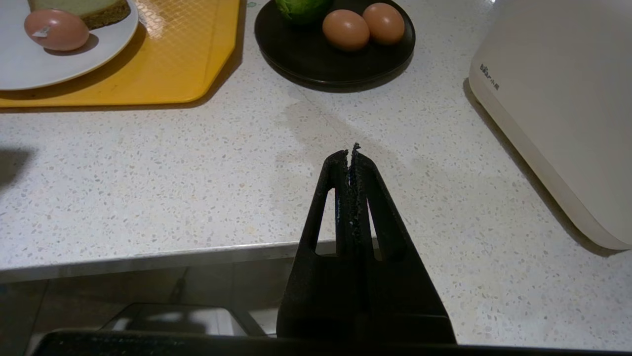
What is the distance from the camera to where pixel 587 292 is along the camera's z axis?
0.281 meters

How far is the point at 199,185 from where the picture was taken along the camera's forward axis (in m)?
0.308

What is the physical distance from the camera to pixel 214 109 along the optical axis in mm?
356

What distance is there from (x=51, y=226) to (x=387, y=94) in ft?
1.191

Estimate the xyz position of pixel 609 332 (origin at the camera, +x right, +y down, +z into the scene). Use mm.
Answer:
(243, 127, 267)

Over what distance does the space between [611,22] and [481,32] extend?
0.244 meters

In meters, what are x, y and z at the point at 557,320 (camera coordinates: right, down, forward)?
(0.201, 0.118, 0.268)

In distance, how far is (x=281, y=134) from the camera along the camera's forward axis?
34.2 cm

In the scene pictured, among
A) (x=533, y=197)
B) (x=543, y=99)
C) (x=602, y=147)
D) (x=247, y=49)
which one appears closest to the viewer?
(x=602, y=147)

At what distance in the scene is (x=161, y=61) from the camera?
1.276ft

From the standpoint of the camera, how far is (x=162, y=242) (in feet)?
0.914

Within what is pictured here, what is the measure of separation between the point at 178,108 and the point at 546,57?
1.186 feet

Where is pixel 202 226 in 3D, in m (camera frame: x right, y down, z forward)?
(-0.104, 0.042, 0.287)

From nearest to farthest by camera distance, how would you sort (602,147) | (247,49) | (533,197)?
(602,147), (533,197), (247,49)

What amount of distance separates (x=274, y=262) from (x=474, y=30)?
1.367ft

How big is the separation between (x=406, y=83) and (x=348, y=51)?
81 mm

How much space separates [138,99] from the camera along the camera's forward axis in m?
0.353

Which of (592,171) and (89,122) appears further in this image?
(89,122)

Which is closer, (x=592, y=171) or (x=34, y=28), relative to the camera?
(x=592, y=171)

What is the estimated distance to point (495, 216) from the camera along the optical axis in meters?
0.312

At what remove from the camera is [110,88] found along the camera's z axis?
363 mm

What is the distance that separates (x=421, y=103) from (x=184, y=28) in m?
0.320

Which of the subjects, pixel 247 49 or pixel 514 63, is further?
pixel 247 49
